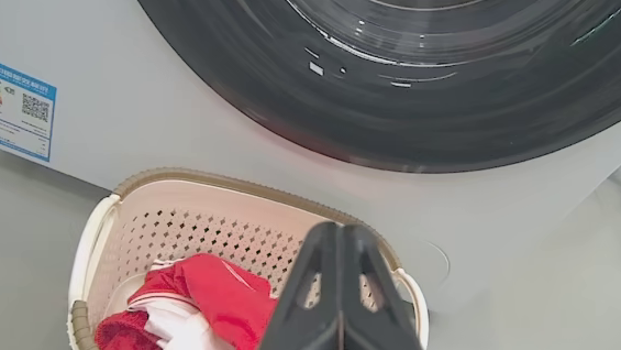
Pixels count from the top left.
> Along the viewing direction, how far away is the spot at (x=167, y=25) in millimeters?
426 mm
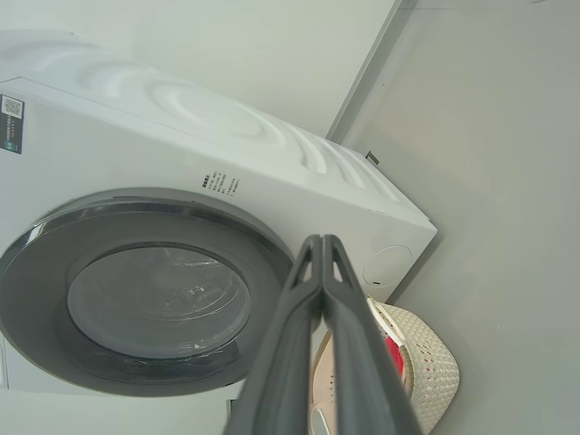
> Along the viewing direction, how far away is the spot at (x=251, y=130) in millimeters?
587 mm
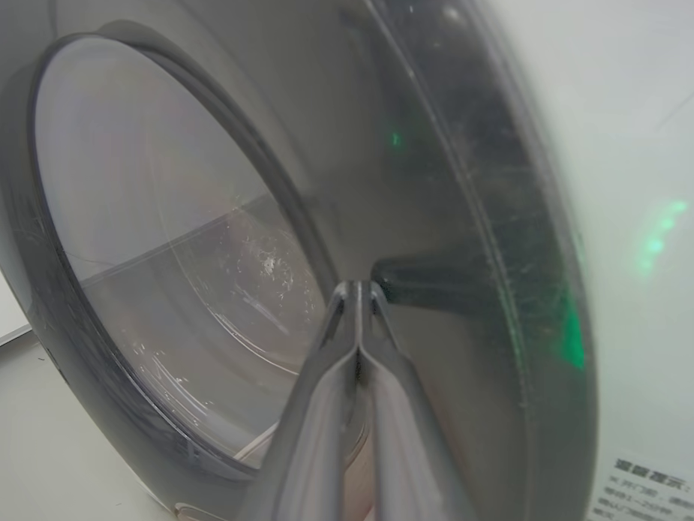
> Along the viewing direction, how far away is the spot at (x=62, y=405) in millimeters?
746 mm
